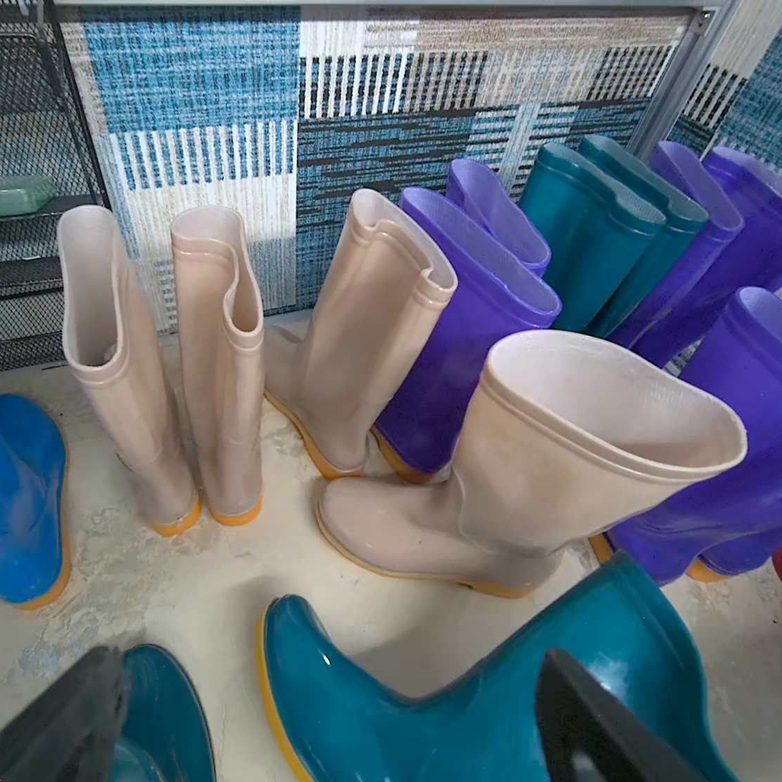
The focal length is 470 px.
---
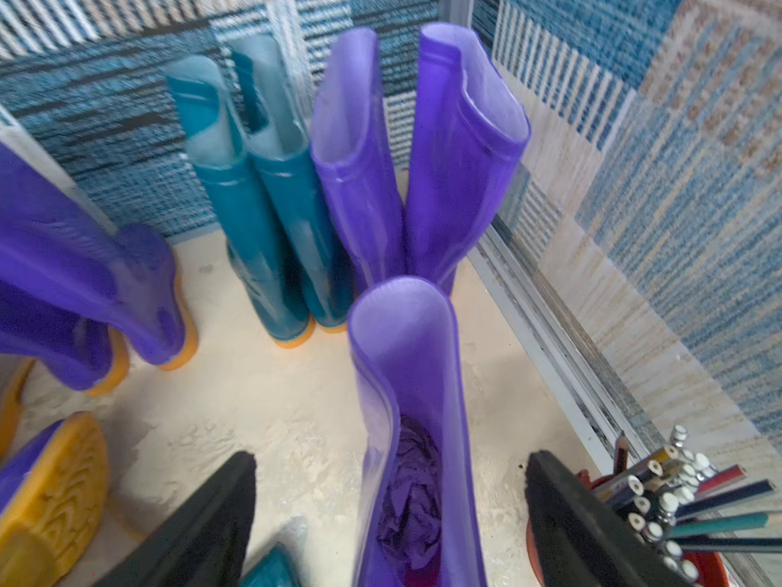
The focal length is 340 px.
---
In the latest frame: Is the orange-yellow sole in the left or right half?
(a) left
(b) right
(a)
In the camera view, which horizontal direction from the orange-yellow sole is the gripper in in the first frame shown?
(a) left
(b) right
(b)
